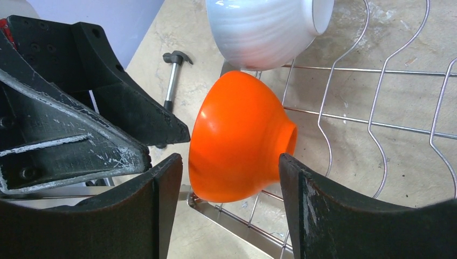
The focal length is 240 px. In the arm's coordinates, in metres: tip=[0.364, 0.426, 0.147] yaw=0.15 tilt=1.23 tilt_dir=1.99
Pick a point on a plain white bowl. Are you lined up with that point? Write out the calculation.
Plain white bowl: pixel (264, 29)
Going straight down, the gripper lands at: (231, 157)
Offset right in the picture: about 0.024 m
Offset up in the picture: about 0.086 m
Picture right, in the arm's axes = (cos(yaw), sin(yaw)) = (cos(0.15), sin(0.15)) = (0.989, 0.149)
Picture up, in the arm's axes = (-sin(yaw), cos(yaw)) = (-0.149, 0.989)
Move = offset right * picture right + offset up * picture up = 0.024 * (0.989, 0.149) + 0.086 * (-0.149, 0.989) = (0.011, 0.089) m
New position = tip + move = (0.364, 0.426) + (0.011, 0.089) = (0.375, 0.515) m
Distance to move = sqrt(0.011^2 + 0.089^2) = 0.090 m
Lined up (within 0.02 m)? 0.090 >= 0.02, so no
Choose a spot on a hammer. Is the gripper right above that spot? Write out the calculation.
Hammer: pixel (175, 58)
Going straight down, the gripper lands at: (231, 157)
Offset right in the picture: about -0.195 m
Offset up in the picture: about 0.193 m
Picture right, in the arm's axes = (cos(yaw), sin(yaw)) = (cos(0.15), sin(0.15)) = (0.989, 0.149)
Picture up, in the arm's axes = (-sin(yaw), cos(yaw)) = (-0.149, 0.989)
Move = offset right * picture right + offset up * picture up = -0.195 * (0.989, 0.149) + 0.193 * (-0.149, 0.989) = (-0.222, 0.162) m
New position = tip + move = (0.364, 0.426) + (-0.222, 0.162) = (0.142, 0.588) m
Distance to move = sqrt((-0.222)^2 + 0.162^2) = 0.275 m
Lined up (within 0.02 m)? 0.275 >= 0.02, so no
